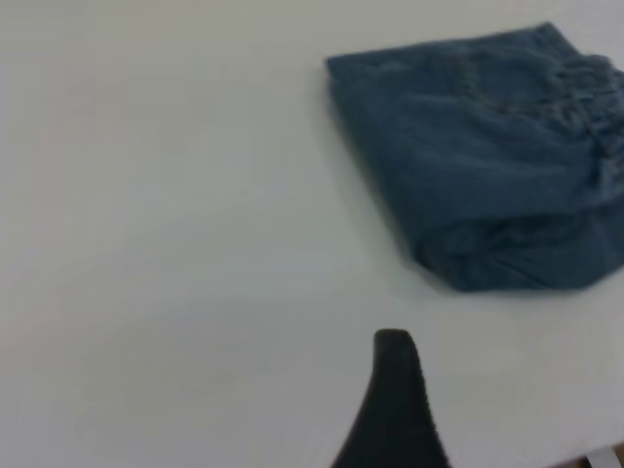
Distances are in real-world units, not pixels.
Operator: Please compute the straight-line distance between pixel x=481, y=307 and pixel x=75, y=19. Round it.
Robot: 40 cm.
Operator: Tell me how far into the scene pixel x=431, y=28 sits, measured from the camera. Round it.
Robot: 54 cm.
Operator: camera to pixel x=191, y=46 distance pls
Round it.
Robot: 50 cm.
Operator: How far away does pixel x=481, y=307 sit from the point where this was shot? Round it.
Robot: 41 cm.
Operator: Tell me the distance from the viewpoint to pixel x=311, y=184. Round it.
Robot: 44 cm.
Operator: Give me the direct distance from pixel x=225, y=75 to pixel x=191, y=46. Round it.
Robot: 4 cm.
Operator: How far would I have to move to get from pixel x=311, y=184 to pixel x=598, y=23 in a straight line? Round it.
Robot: 33 cm.
